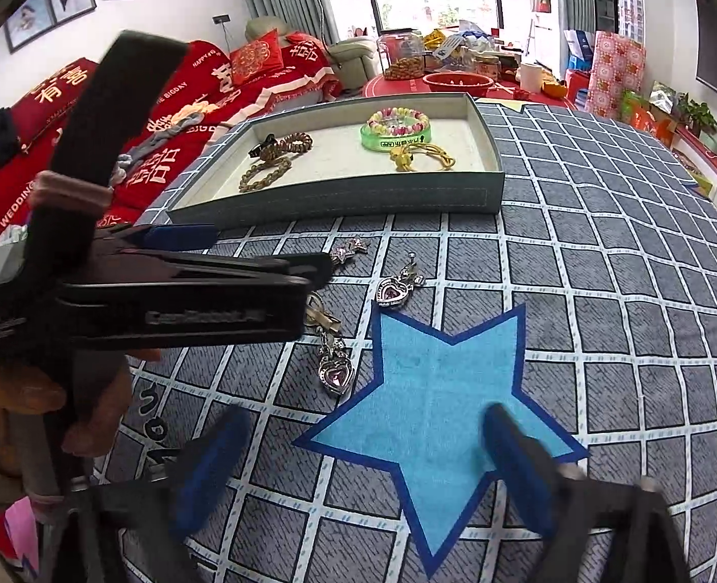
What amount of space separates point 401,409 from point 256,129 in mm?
409

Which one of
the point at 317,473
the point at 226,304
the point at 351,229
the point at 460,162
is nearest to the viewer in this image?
the point at 226,304

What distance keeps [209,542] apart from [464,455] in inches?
5.18

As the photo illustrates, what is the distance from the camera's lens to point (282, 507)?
0.374ft

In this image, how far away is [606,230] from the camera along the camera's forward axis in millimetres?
180

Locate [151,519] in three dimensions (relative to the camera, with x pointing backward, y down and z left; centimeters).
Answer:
(-4.6, 5.1, 4.9)

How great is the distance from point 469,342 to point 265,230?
181 mm

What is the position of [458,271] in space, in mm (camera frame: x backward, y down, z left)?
(-179, -12, -59)

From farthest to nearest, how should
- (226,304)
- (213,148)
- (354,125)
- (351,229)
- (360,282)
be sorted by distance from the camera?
(213,148) > (354,125) > (351,229) > (360,282) > (226,304)

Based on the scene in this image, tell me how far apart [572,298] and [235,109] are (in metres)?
1.47

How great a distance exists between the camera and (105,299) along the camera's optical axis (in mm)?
64

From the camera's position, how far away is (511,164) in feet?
0.82

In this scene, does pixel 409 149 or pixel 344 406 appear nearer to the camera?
pixel 344 406

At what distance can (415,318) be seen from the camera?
0.542 feet

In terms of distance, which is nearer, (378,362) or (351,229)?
(378,362)

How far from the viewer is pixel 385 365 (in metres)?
0.15

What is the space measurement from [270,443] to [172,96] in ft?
6.49

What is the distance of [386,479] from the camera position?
0.381ft

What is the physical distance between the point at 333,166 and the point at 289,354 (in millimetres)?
198

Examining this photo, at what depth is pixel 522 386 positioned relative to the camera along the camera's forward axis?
0.424ft

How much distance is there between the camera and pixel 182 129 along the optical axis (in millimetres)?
1020

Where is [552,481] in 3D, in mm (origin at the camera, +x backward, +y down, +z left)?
(-58, 47, -50)

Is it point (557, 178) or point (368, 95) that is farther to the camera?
point (368, 95)
